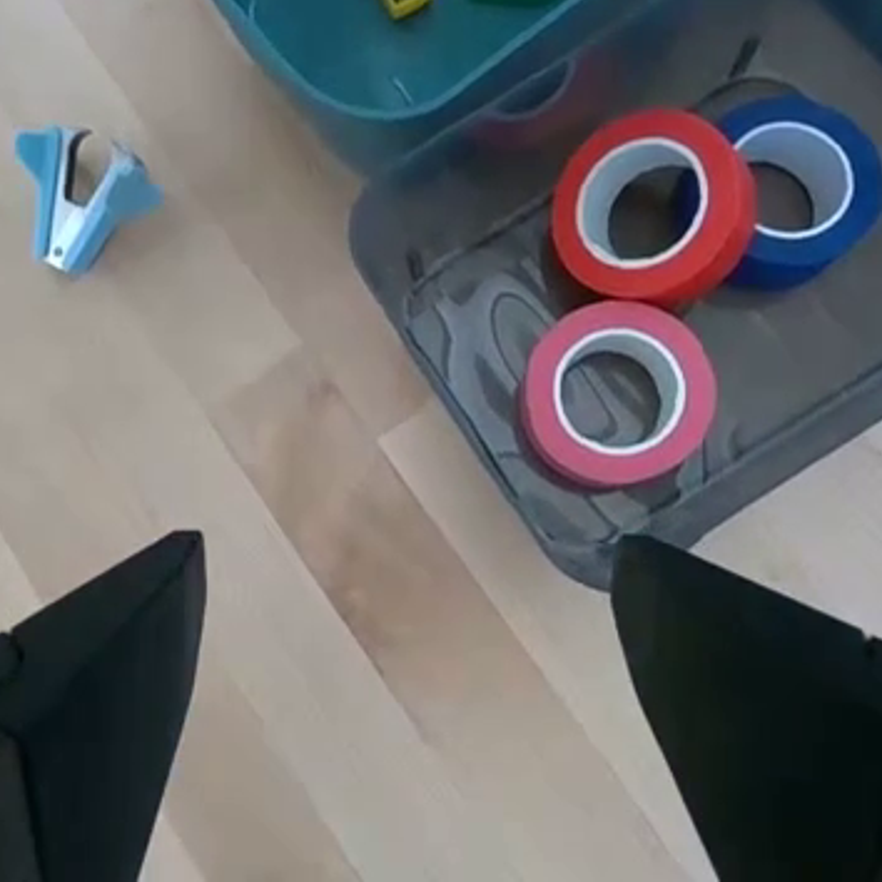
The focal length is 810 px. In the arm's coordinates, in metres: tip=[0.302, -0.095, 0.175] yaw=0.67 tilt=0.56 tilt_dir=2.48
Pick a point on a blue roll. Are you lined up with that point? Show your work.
Blue roll: at (788, 133)
Going straight down, the gripper lands at: (449, 576)
Gap right in the image ≈ 0.121 m
Gap up in the image ≈ 0.151 m
Image right, in the arm's axes = (cos(yaw), sin(yaw)) = (cos(0.67), sin(0.67)) = (0.784, 0.621)
Image up, in the arm's axes = (-sin(yaw), cos(yaw)) = (-0.621, 0.784)
Move = gap right × image right + gap up × image up = 0.121 × (0.784, 0.621) + 0.151 × (-0.621, 0.784) = (0.001, 0.194) m
Goal = tip + move = (0.302, -0.095) + (0.001, 0.194) = (0.303, 0.099) m
Length of the move = √(0.001² + 0.194²) = 0.194 m
Lined up (within 0.02 m)? 0.194 ≥ 0.02, so no
